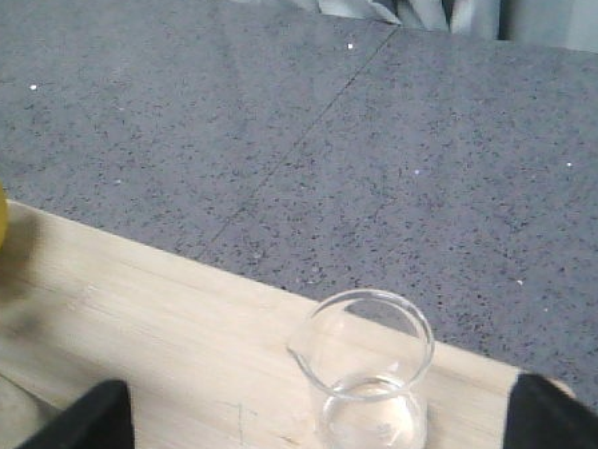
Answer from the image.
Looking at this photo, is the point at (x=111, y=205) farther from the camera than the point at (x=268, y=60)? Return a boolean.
false
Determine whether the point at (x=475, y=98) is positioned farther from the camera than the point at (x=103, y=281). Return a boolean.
true
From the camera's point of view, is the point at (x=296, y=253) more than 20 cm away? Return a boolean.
true
